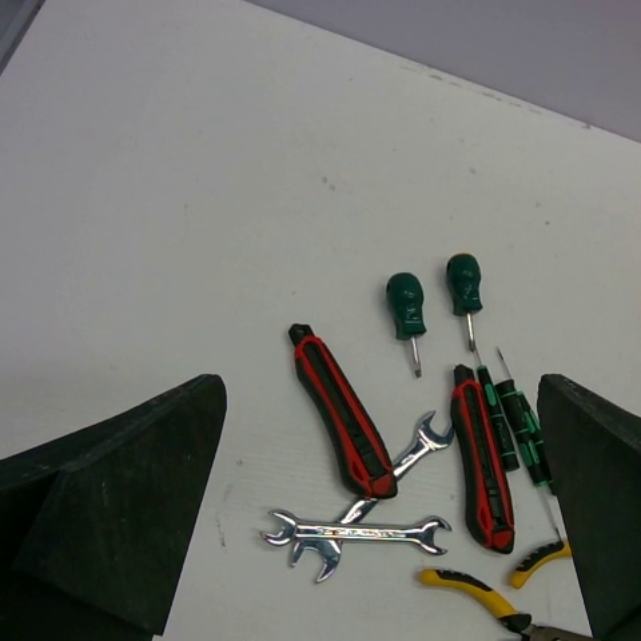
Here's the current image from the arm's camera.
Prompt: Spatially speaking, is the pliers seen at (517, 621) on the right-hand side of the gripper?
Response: Yes

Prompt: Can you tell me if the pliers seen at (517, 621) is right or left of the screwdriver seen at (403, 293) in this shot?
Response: right

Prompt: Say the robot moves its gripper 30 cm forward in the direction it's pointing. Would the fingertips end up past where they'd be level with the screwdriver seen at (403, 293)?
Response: Yes

